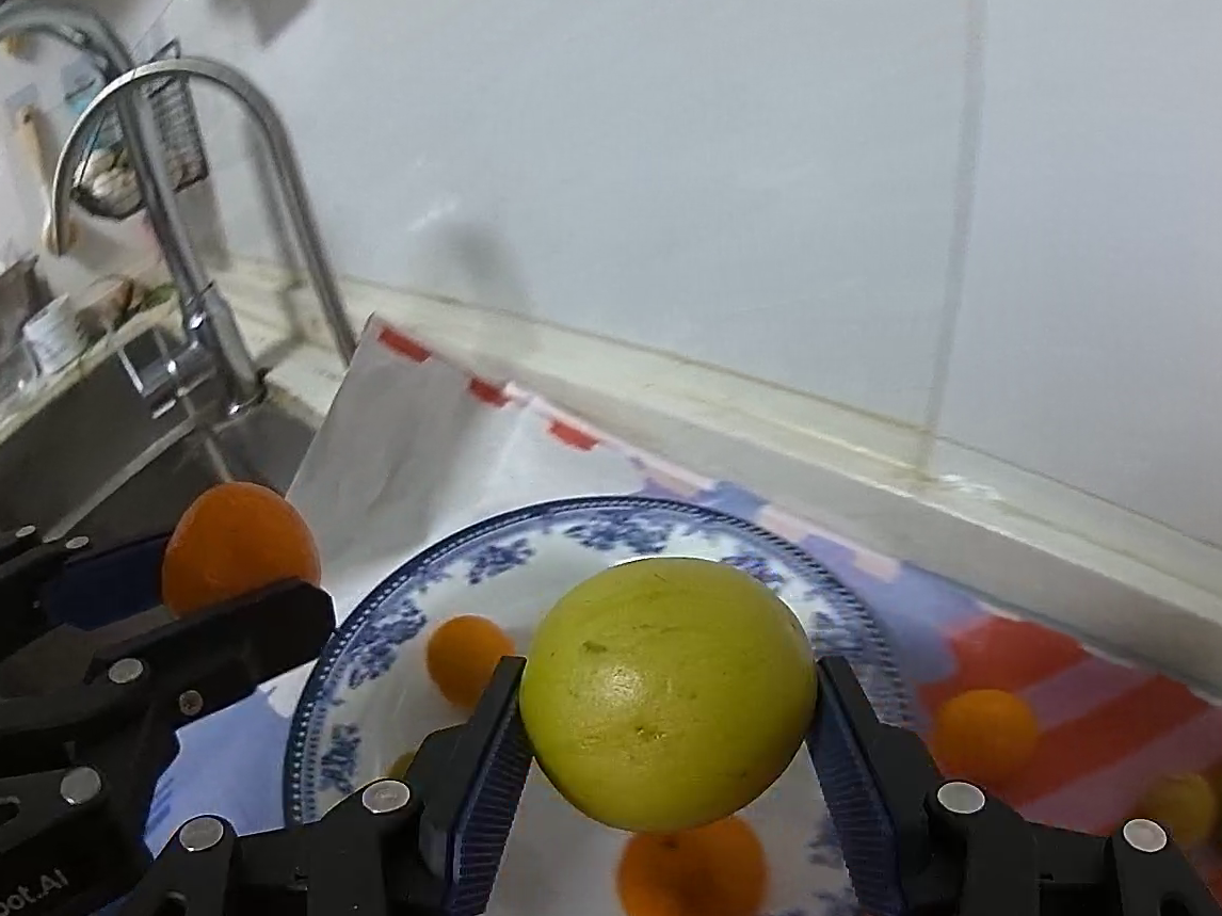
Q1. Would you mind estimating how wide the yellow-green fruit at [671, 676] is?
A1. Somewhere near 4.8cm.

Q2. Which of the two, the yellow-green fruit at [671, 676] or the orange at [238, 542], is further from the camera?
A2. The orange sits farther back.

